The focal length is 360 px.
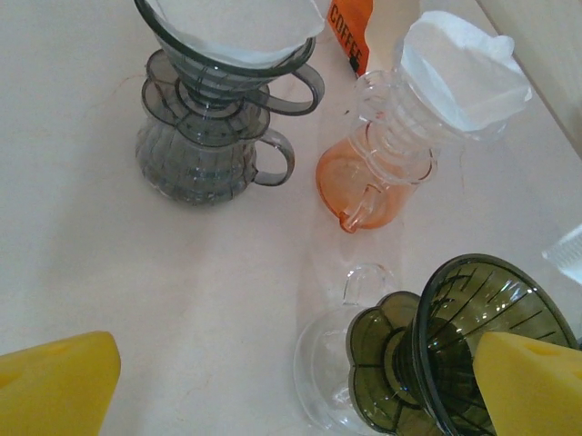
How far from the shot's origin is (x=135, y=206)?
31.0cm

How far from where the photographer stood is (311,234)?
361 mm

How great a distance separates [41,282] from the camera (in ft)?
0.859

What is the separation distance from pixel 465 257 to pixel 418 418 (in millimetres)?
107

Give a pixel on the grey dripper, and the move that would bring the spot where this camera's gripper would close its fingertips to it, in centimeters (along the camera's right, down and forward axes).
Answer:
(218, 99), offset (-5.0, -11.3, 14.2)

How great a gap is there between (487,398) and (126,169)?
31.8cm

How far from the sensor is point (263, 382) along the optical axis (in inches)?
11.34

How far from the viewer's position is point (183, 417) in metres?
0.259

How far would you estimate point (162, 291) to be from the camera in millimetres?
289

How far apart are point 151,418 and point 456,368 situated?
0.691 ft

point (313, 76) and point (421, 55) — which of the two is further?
point (421, 55)

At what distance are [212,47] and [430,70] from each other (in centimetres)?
14.1

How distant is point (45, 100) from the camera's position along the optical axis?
0.321 metres

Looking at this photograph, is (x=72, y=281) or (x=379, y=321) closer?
(x=379, y=321)

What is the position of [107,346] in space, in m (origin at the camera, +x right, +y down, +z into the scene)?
(-0.046, 0.033, 0.090)

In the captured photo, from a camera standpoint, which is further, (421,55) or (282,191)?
(282,191)

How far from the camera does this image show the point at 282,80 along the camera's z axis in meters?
0.438

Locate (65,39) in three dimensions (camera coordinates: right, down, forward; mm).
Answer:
(-226, -178, 354)

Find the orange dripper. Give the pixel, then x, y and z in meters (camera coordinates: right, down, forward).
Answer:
(382, 173), at (0.077, -0.038, 0.304)
